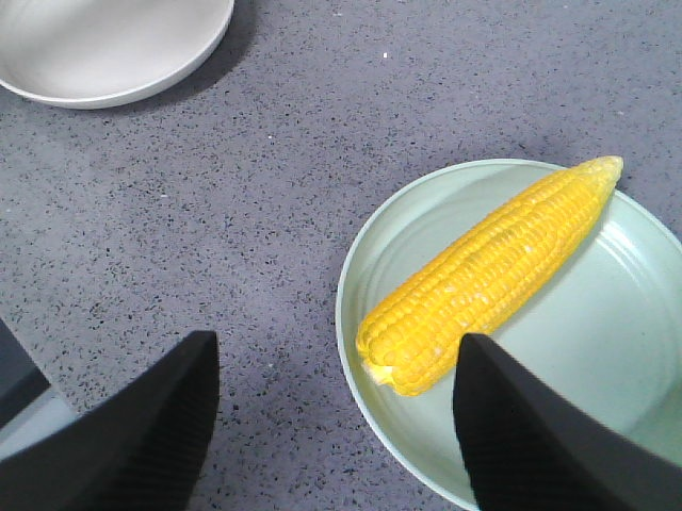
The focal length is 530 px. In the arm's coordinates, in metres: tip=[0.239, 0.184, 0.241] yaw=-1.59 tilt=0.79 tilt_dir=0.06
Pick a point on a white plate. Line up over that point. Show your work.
White plate: at (598, 334)
Going straight down, the gripper lands at: (357, 428)
Offset right in the image: about 0.130 m
Offset up in the image: about 0.050 m
Image right, in the arm's axes = (cos(yaw), sin(yaw)) = (cos(-1.59), sin(-1.59)) = (-0.019, -1.000)
Image up, in the arm's axes = (-sin(yaw), cos(yaw)) = (1.000, -0.019)
Move = offset right * image right + offset up * image up = 0.130 * (-0.019, -1.000) + 0.050 * (1.000, -0.019) = (0.048, -0.131) m
New position = tip + move = (0.239, 0.184) + (0.048, -0.131) = (0.287, 0.053) m
Length of the move = sqrt(0.048^2 + (-0.131)^2) = 0.140 m
Lined up before moving (within 0.02 m)? 0.140 >= 0.02, so no
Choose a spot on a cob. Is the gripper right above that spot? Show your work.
Cob: at (480, 281)
Going straight down, the gripper lands at: (357, 428)
Offset right in the image: about 0.061 m
Offset up in the image: about 0.065 m
Image right, in the arm's axes = (cos(yaw), sin(yaw)) = (cos(-1.59), sin(-1.59)) = (-0.019, -1.000)
Image up, in the arm's axes = (-sin(yaw), cos(yaw)) = (1.000, -0.019)
Move = offset right * image right + offset up * image up = 0.061 * (-0.019, -1.000) + 0.065 * (1.000, -0.019) = (0.064, -0.062) m
New position = tip + move = (0.239, 0.184) + (0.064, -0.062) = (0.303, 0.122) m
Length of the move = sqrt(0.064^2 + (-0.062)^2) = 0.089 m
Lined up (within 0.02 m)? 0.089 >= 0.02, so no
